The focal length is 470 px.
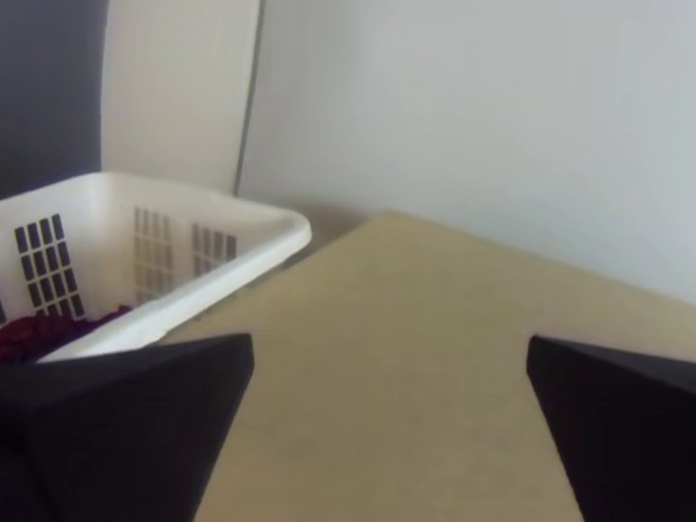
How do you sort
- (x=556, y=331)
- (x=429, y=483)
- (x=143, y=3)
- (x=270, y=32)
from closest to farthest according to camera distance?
(x=429, y=483)
(x=556, y=331)
(x=270, y=32)
(x=143, y=3)

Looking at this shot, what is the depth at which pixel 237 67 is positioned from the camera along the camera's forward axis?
2.699ft

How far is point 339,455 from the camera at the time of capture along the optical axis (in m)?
0.246

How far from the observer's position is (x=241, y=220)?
0.527 metres

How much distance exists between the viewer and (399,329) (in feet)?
1.200

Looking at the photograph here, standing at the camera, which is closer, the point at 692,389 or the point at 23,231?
the point at 692,389

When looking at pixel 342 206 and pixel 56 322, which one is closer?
pixel 56 322

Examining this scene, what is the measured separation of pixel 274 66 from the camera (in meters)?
0.776

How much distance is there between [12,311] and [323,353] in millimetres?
500

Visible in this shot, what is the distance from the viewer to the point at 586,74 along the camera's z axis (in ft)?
1.743

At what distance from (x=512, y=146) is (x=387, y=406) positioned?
0.468 meters

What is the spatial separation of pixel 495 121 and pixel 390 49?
0.195 m

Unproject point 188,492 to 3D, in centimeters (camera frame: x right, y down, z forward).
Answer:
(-3.1, 4.4, 7.8)

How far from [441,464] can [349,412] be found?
65mm

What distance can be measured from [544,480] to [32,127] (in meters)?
1.249

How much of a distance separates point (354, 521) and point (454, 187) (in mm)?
559

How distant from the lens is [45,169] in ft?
3.437

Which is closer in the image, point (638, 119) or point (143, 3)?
point (638, 119)

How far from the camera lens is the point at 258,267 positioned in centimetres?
39.2

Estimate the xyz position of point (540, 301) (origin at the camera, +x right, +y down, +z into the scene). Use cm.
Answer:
(18.3, 4.1, 42.4)

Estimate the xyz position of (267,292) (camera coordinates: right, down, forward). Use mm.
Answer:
(-67, 26, 389)

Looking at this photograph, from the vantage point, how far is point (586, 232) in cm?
60.7

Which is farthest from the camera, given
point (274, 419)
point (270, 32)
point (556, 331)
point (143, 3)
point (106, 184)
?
point (143, 3)
